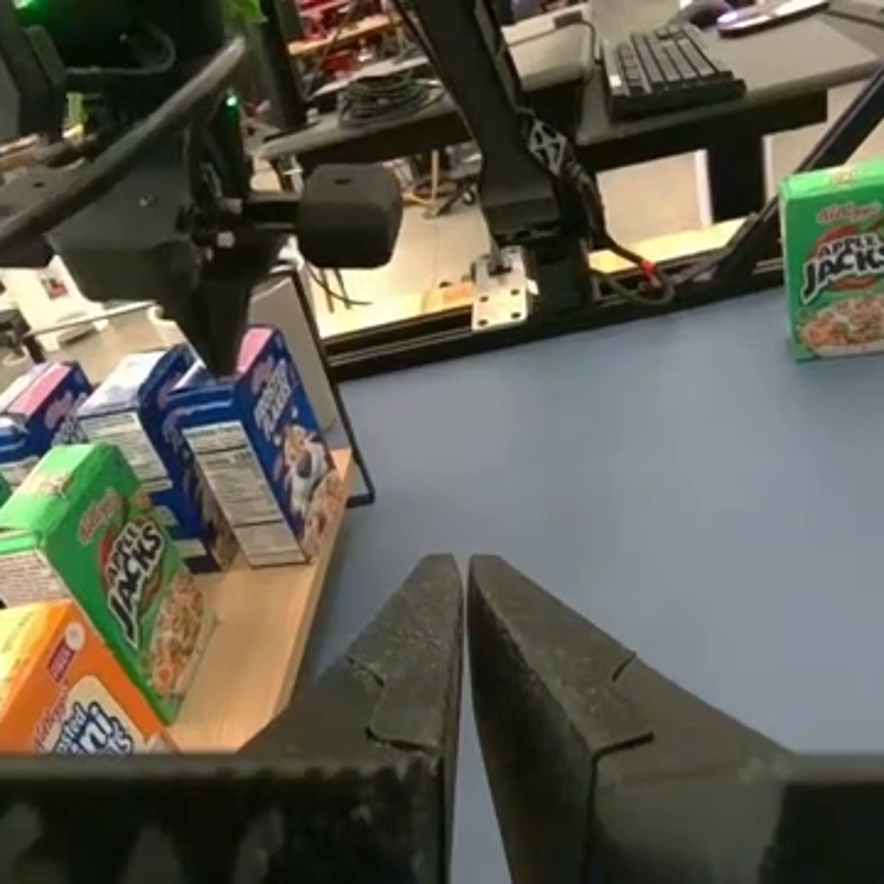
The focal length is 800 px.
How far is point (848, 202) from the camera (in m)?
0.49
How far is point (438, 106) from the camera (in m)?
1.02
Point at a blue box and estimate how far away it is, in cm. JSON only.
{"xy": [244, 416], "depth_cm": 40.6}
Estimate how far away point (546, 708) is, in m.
0.07
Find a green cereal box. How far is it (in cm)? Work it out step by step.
Position in the image: (850, 207)
Edges: (845, 168), (858, 352)
Size in pixels = sqrt((858 - 845)^2 + (352 - 168)^2) = 184 px
Physical size: about 12.4 cm
Depth = focal length * physical size / size in pixels = 800 * 12.4 / 184 = 53.9 cm
